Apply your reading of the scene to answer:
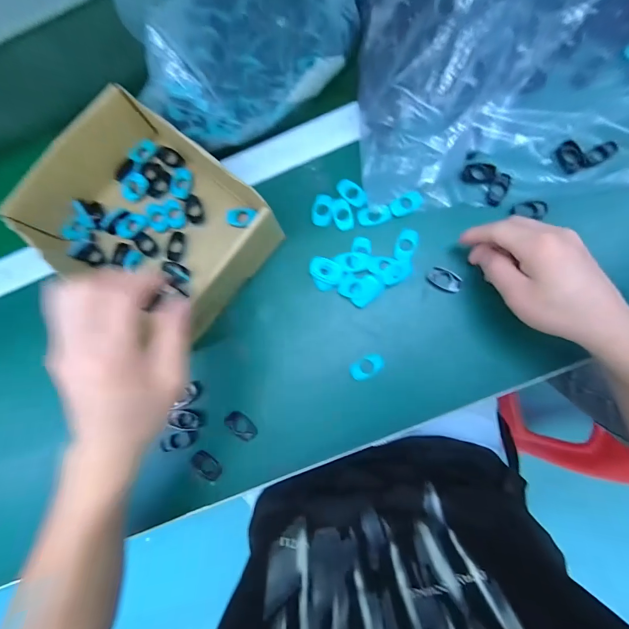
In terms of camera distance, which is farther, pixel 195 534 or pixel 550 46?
pixel 195 534

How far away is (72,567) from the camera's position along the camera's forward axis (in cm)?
23.0

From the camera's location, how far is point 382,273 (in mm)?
338

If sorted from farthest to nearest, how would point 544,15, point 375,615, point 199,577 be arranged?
1. point 199,577
2. point 544,15
3. point 375,615

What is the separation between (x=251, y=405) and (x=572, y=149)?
0.434 m

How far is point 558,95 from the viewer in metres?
0.343

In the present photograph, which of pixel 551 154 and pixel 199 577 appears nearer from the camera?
pixel 551 154

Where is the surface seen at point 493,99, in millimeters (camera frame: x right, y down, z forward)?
(179, -216, 341)

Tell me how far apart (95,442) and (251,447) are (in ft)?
0.745

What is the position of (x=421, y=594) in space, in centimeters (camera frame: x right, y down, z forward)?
(8.2, 21.5, 26.4)

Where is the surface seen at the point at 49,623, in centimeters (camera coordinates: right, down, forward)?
(-18.3, 21.3, 23.8)

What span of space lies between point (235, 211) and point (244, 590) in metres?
0.350

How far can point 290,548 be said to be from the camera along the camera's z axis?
0.330 metres

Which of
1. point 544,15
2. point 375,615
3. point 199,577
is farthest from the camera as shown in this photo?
point 199,577

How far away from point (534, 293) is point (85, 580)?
38.8 cm

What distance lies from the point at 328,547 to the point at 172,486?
17.4 cm

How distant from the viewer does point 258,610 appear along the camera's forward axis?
0.278 metres

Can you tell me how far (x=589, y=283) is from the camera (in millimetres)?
240

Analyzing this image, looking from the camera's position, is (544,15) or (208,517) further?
(208,517)

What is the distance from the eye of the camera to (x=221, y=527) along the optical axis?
0.463 m

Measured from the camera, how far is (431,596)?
26.0cm

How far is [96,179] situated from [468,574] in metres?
0.510

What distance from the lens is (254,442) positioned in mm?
419
